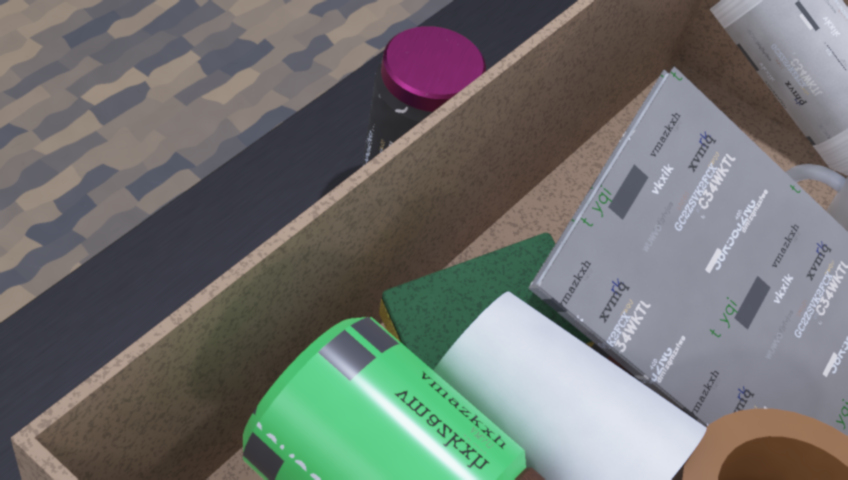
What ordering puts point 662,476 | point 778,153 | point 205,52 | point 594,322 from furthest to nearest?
point 205,52
point 778,153
point 594,322
point 662,476

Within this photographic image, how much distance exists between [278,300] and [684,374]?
0.688ft

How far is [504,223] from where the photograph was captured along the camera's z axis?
79.8 cm

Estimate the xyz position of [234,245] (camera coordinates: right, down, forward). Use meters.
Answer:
(-0.120, 0.003, 0.759)

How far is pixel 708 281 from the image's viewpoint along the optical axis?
62.2cm

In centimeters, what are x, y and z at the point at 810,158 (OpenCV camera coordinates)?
(28.3, -6.0, 87.8)

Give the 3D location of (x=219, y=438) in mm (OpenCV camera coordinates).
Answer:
(-108, 105, 634)

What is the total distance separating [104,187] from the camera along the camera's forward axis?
1.644 metres

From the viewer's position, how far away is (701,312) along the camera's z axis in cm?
61.9

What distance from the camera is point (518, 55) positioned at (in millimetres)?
654

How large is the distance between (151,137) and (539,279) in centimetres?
122.0

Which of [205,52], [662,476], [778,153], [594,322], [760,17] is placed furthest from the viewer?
[205,52]

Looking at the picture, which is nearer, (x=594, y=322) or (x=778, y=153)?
(x=594, y=322)

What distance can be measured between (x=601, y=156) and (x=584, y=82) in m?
0.092

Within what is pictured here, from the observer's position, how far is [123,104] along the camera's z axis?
1.743 metres

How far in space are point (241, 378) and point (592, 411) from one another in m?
0.184

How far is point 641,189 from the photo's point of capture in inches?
23.91

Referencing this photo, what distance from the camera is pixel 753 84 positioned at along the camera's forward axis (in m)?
0.891

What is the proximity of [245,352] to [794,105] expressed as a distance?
1.203ft

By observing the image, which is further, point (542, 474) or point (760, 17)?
point (760, 17)

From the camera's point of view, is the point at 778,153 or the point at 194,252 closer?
the point at 194,252

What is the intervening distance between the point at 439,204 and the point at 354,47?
123.5 centimetres

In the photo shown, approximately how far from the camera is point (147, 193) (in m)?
1.648
